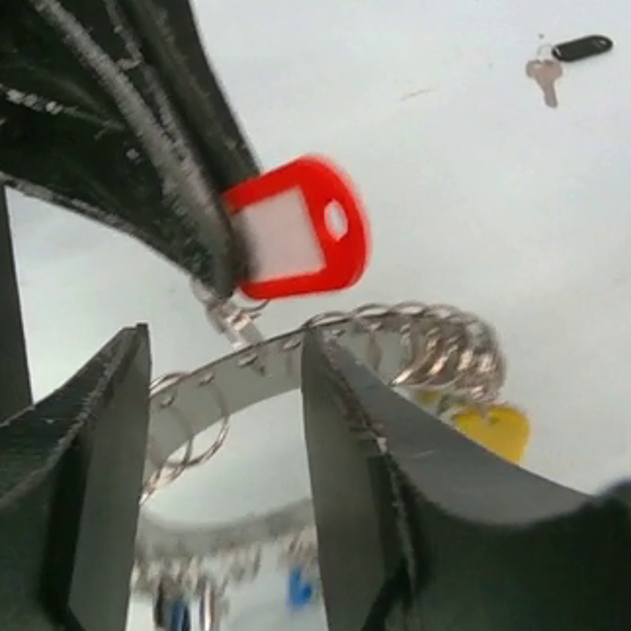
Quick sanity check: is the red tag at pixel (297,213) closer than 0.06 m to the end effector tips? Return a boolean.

True

